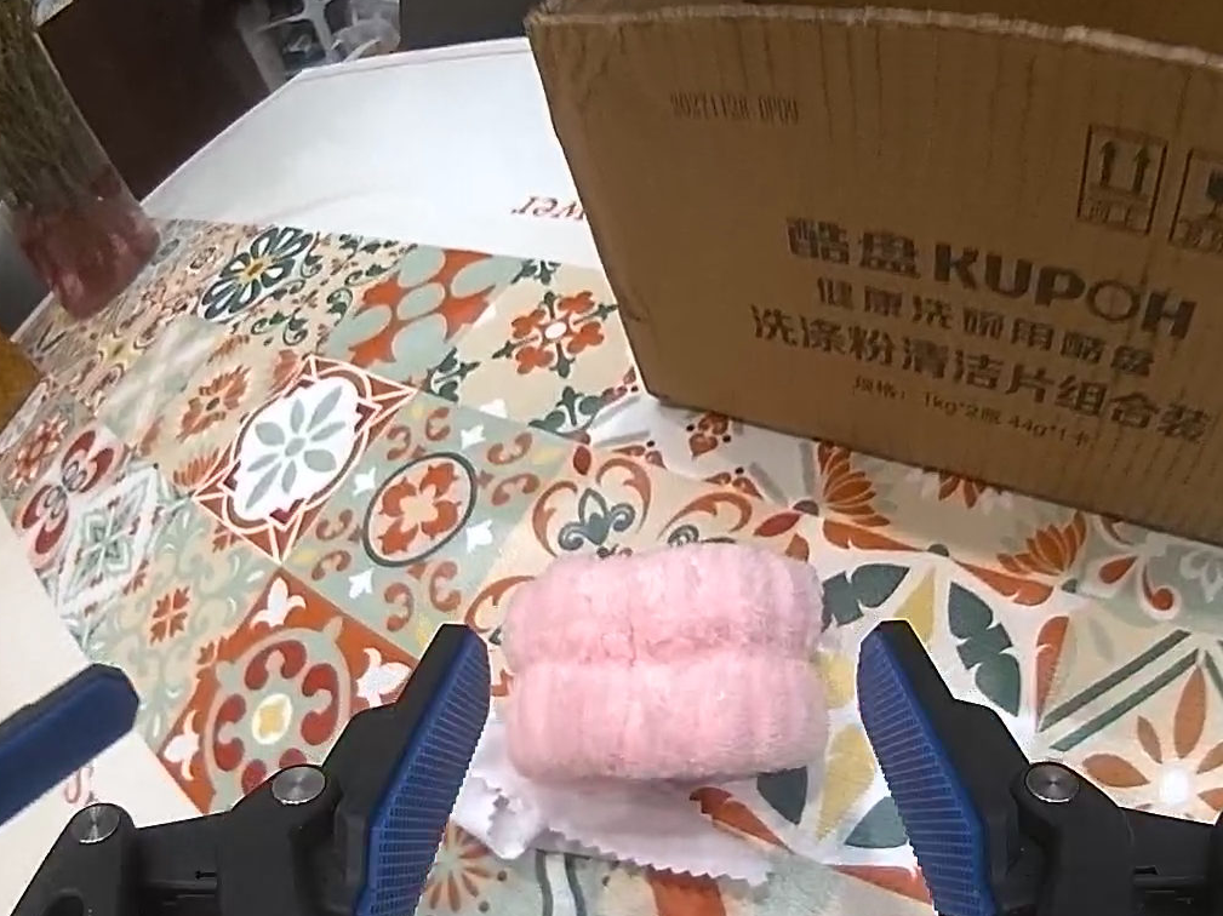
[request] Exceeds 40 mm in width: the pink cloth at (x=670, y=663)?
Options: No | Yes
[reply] Yes
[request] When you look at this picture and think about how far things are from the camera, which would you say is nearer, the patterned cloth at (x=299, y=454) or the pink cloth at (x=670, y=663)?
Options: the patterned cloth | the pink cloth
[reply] the pink cloth
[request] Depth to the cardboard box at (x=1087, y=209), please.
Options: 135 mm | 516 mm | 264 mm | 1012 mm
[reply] 135 mm
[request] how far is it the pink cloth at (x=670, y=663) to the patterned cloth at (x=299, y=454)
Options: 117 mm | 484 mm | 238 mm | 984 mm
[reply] 238 mm
